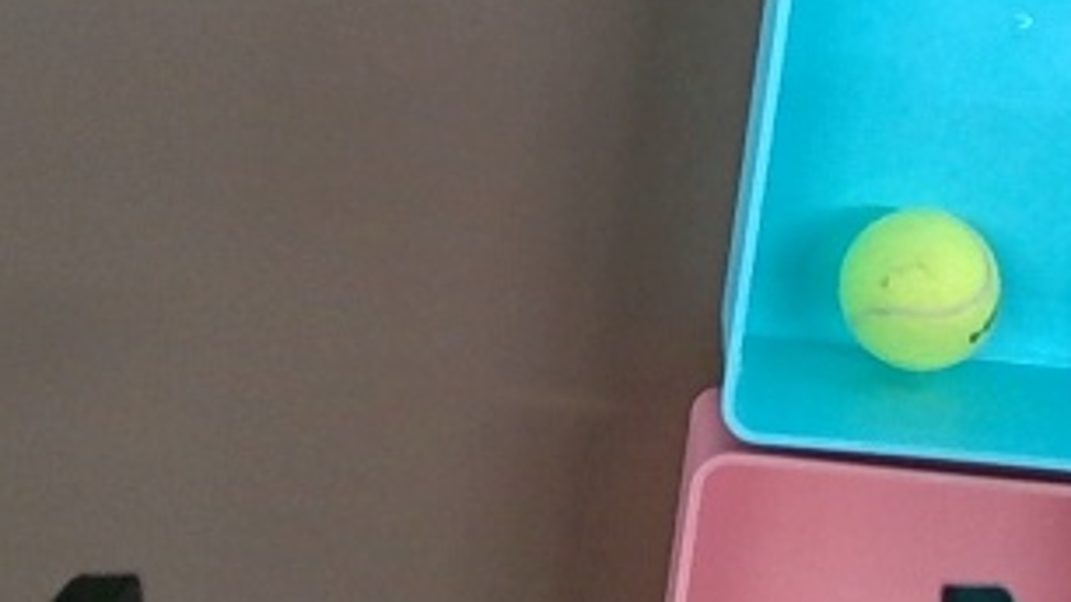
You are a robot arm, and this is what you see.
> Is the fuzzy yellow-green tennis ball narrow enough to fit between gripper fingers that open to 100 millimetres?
Yes
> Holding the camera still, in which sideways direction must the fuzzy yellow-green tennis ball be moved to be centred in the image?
Left
